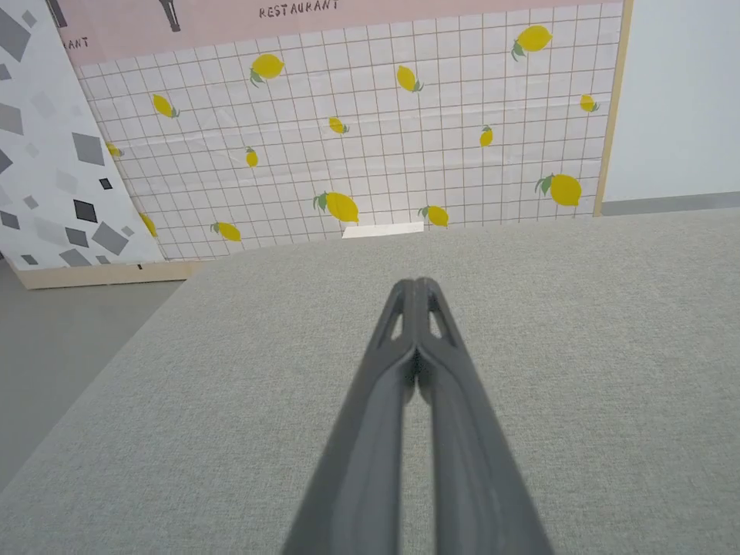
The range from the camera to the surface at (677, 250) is 36.8cm.
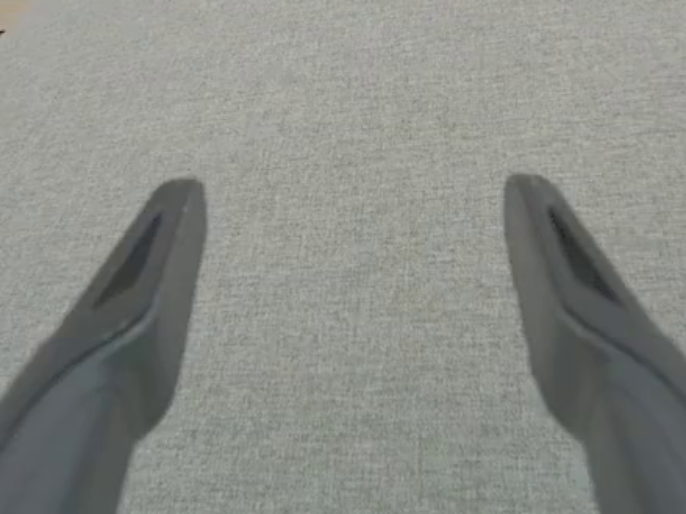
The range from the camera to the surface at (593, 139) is 26.2cm.
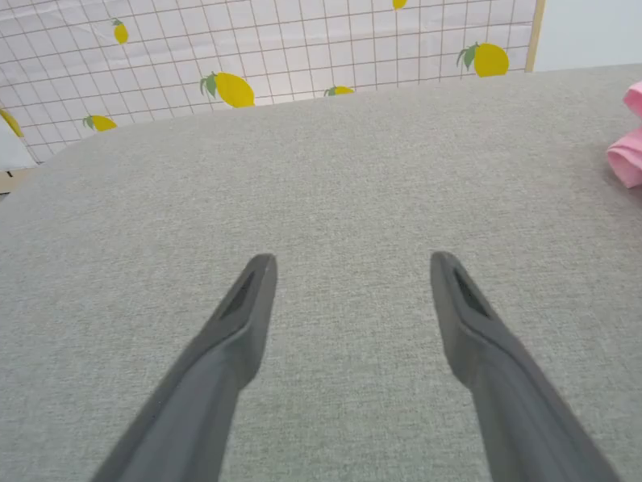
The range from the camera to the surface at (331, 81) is 90.7cm.
